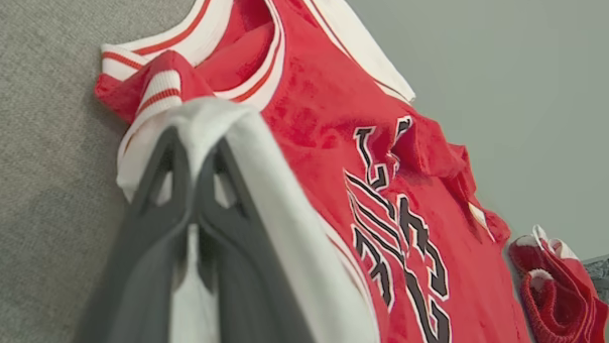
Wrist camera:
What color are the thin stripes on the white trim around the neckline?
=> red
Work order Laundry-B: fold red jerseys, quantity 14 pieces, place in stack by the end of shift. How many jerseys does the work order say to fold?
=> 14 pieces
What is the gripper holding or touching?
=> white fabric
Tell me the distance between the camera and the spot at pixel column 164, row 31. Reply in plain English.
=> I'd say 22 cm.
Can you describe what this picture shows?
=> A dark gripper is at some white fabric beside a red sleeveless jersey with black lettering, which lies on a gray surface near another bundle of red and white fabric.
